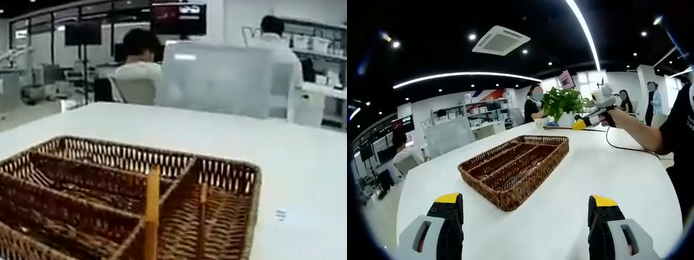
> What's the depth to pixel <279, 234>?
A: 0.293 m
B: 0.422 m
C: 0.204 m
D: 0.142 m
A: 0.293 m
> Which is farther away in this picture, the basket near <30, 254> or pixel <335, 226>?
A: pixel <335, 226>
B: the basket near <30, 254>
A: pixel <335, 226>
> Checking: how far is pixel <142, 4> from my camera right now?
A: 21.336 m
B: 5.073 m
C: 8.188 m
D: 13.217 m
B: 5.073 m
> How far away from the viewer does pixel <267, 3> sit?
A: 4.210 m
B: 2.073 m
A: 4.210 m
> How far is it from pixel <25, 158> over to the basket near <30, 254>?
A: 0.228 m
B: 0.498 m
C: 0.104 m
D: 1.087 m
A: 0.228 m
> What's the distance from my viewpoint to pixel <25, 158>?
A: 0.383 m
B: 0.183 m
A: 0.383 m
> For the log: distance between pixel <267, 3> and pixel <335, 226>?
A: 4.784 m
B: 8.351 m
A: 4.784 m
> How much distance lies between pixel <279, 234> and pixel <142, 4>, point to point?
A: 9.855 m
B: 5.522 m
B: 5.522 m
